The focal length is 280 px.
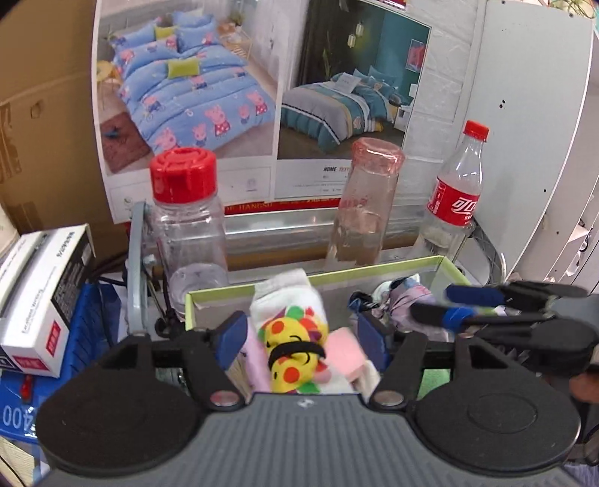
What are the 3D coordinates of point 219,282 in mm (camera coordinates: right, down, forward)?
(-84, 30, 254)

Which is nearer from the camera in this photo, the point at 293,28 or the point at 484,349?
the point at 484,349

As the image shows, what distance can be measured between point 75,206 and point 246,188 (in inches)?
8.86

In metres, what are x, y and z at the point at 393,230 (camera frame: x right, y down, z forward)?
(0.116, -0.027, 0.367)

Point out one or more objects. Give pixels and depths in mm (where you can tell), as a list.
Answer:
- white carton [41,300]
- bedding poster [262,94]: 262 mm
- red label [454,195]: 289 mm
- green-rimmed box [374,270]: 268 mm
- red lid [185,177]: 175 mm
- pink-capped bottle [364,202]: 266 mm

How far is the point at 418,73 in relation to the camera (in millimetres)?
307

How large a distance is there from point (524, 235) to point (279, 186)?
35.4 centimetres

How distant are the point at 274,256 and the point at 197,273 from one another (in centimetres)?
10.5

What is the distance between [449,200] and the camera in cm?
29.6

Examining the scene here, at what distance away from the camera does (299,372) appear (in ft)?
0.533

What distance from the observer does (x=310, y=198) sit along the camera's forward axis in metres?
0.374

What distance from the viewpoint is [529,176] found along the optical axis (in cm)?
29.0

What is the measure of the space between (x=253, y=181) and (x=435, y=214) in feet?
0.739

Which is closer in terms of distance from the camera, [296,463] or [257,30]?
[296,463]

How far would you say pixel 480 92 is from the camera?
12.93 inches

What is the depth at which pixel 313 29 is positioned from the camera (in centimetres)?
23.2

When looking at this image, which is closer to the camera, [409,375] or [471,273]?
[409,375]

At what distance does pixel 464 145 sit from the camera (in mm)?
272
